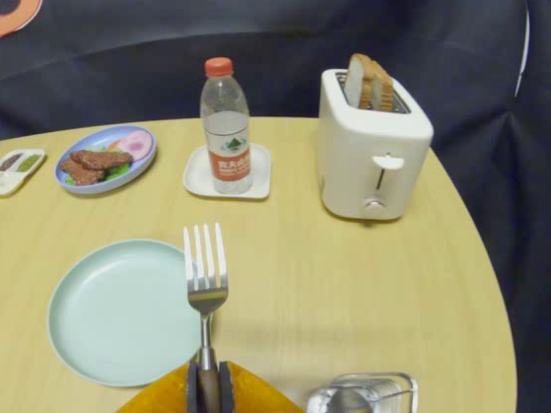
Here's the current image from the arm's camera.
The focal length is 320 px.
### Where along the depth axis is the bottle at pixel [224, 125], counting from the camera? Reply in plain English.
In this image, the depth of the bottle at pixel [224, 125] is roughly 39.3 centimeters.

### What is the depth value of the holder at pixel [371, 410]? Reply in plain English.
From the viewpoint of this photo, the holder at pixel [371, 410] is 24.7 centimeters away.

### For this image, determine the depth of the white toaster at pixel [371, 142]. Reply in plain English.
From the lens, the white toaster at pixel [371, 142] is about 35.1 centimeters away.

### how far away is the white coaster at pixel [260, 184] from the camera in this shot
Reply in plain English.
The depth of the white coaster at pixel [260, 184] is 50.8 centimeters.

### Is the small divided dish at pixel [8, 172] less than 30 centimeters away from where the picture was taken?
No

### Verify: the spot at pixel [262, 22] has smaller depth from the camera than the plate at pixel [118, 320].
No

